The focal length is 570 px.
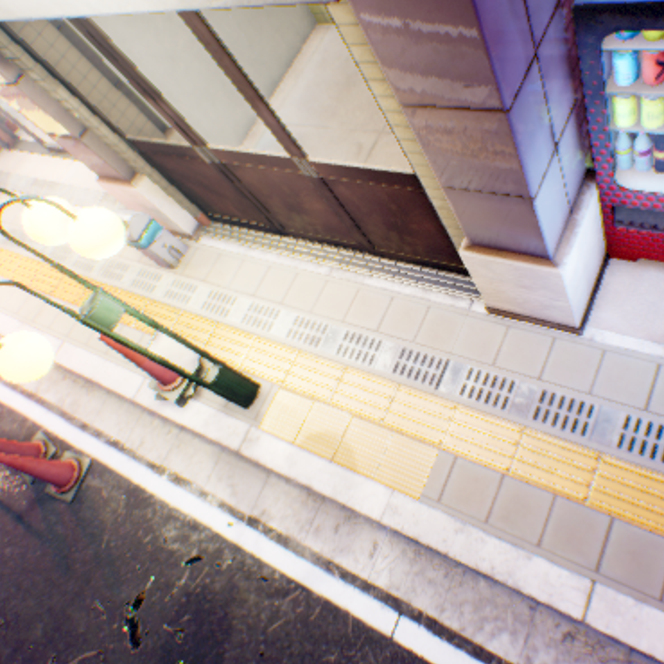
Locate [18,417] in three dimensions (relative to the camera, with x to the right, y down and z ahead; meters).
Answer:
(-3.23, 0.88, 6.56)

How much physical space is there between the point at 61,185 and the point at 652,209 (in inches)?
282

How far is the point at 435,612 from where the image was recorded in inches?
146

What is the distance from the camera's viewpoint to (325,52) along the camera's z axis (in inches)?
260

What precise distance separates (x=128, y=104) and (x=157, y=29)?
0.91m

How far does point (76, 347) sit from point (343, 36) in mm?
4836

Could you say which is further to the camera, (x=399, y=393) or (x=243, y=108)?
(x=243, y=108)

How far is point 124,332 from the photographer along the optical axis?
604cm

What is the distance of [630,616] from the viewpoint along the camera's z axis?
3013 mm

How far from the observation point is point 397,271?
15.5 feet

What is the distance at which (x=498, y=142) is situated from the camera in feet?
8.04

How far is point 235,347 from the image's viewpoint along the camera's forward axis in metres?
5.24

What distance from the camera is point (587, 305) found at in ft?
12.3

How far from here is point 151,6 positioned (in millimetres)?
2736

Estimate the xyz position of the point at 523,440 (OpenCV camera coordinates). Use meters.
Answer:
(1.27, 0.71, 3.68)

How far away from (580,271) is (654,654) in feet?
7.04

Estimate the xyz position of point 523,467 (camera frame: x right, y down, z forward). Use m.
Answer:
(1.25, 0.87, 3.61)

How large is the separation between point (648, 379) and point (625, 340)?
0.31m

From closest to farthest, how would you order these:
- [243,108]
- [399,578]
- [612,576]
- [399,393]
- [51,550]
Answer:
[612,576] < [399,578] < [399,393] < [51,550] < [243,108]

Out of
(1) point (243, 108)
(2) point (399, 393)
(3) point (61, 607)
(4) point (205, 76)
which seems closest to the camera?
(2) point (399, 393)

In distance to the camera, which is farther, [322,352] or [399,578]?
[322,352]

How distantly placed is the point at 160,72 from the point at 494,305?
3.88 metres

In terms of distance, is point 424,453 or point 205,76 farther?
point 205,76
